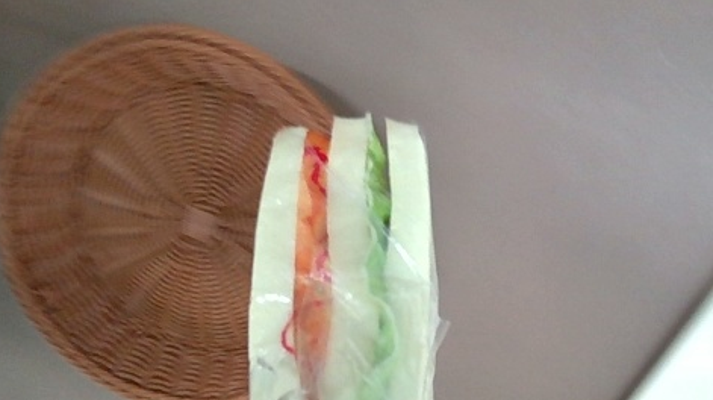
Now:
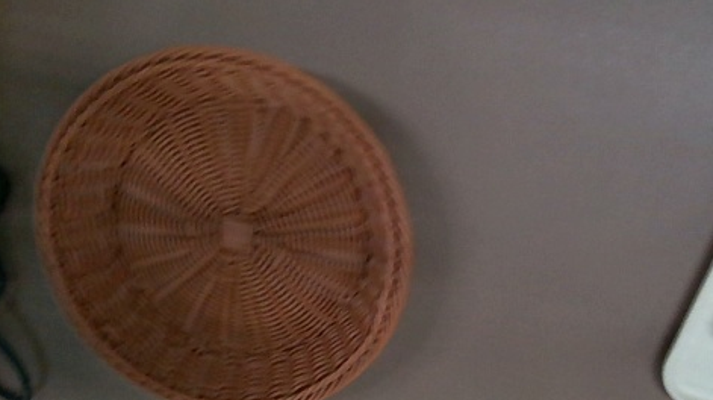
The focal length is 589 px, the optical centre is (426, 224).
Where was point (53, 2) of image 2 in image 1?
out of view
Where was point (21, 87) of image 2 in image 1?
[10, 26]
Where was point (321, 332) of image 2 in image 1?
hidden
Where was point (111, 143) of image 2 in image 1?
[91, 105]
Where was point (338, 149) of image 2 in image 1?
hidden
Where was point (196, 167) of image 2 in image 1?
[174, 148]
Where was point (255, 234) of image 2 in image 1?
[220, 228]
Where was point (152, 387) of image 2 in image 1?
[80, 361]
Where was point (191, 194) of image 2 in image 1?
[163, 174]
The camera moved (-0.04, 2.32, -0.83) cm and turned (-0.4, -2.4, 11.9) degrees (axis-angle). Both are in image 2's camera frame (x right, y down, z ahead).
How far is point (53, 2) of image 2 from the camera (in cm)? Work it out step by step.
In image 1: out of view, so can't triangulate
Depth by eye ~ 46.6 cm
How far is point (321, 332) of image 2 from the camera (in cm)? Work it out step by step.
In image 1: hidden, so can't triangulate
Depth by eye ~ 49.9 cm
